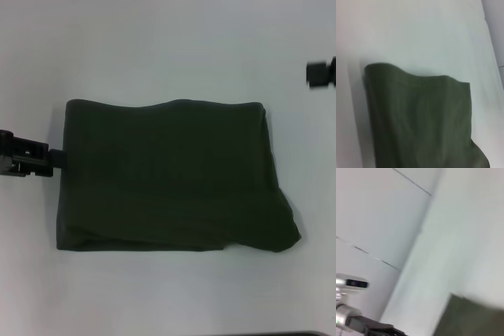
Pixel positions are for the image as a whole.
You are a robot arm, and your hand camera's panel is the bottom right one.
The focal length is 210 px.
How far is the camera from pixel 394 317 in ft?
2.657

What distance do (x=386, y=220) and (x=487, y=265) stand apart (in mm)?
633

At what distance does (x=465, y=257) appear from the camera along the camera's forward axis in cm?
59.5

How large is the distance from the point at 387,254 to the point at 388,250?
2.3 centimetres

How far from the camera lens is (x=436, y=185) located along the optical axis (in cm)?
109.0

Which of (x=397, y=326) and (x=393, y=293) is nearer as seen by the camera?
(x=397, y=326)

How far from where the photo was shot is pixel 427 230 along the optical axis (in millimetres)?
929

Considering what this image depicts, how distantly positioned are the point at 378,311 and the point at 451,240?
1.740 feet

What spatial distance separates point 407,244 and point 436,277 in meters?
0.420

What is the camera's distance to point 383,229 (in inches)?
39.88

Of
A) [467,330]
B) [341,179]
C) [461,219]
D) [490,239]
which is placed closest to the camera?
[467,330]

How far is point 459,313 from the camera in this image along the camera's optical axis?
0.477 meters

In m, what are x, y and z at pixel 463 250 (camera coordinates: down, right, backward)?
(-0.004, 0.126, -0.618)

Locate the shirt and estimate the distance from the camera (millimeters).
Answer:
[485, 322], 406 millimeters

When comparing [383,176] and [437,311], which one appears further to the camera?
[383,176]

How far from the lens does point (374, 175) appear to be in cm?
98.9

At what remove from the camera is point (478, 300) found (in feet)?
1.552

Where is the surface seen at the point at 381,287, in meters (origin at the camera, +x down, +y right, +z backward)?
(0.172, -0.183, -1.013)
